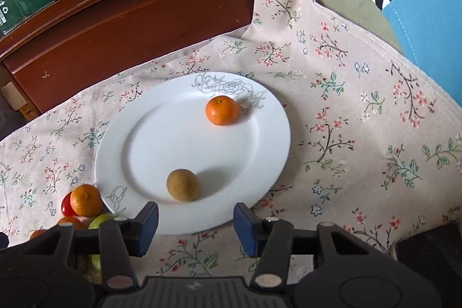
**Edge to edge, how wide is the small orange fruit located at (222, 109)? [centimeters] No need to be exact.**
The small orange fruit located at (222, 109): about 3 centimeters.

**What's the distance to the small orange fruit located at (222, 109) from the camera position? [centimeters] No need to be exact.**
24 centimeters, roughly.

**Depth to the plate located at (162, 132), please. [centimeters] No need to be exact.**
It's roughly 27 centimeters from the lens.

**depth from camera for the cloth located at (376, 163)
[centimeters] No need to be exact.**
Its depth is about 18 centimeters.

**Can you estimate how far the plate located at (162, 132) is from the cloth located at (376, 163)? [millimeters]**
About 218 millimeters apart.

